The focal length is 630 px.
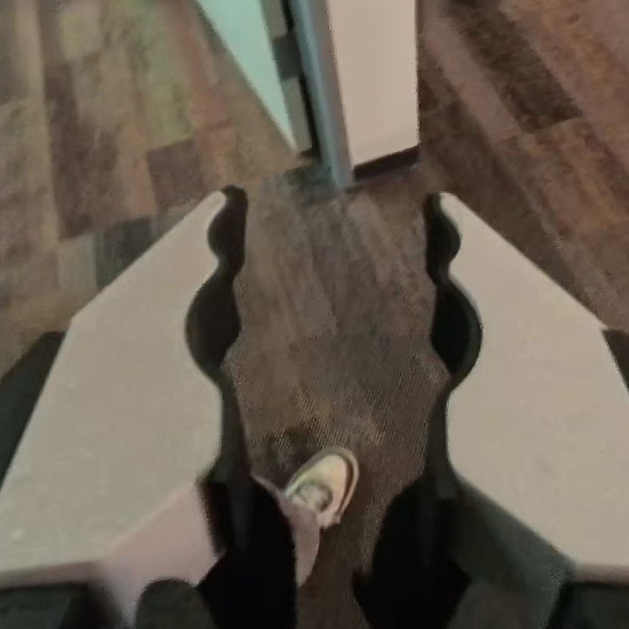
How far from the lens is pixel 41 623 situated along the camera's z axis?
2.44 inches

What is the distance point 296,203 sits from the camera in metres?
1.511

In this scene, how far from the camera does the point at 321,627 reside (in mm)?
1099

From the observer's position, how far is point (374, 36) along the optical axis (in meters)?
1.156

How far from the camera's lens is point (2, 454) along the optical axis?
78 millimetres

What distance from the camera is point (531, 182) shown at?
143.8cm
